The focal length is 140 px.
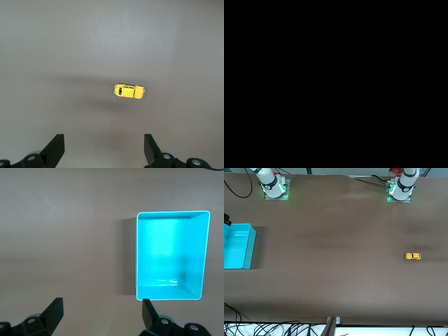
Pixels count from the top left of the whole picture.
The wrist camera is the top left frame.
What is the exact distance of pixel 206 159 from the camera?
0.577 meters

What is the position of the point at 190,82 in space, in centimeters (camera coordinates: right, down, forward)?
(28.9, -1.2, 50.5)

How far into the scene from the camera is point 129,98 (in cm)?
51.8

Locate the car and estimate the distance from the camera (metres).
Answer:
(128, 91), 0.477 metres

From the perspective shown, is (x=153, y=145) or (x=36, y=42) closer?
(x=153, y=145)

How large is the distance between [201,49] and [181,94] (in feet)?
0.576

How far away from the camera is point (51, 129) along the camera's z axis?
544mm

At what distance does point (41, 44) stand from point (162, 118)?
0.527m

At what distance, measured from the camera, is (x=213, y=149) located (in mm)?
566

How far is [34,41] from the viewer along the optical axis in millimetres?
471

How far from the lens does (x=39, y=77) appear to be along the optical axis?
499 millimetres

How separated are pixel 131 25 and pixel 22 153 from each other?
673mm

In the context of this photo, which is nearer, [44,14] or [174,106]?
[44,14]

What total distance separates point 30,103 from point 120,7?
19.13 inches

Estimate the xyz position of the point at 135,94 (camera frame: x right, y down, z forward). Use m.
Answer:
(0.081, 0.034, 0.487)

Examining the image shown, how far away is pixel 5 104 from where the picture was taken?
20.47 inches

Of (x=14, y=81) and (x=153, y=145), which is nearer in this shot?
(x=153, y=145)

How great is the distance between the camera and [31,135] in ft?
1.802
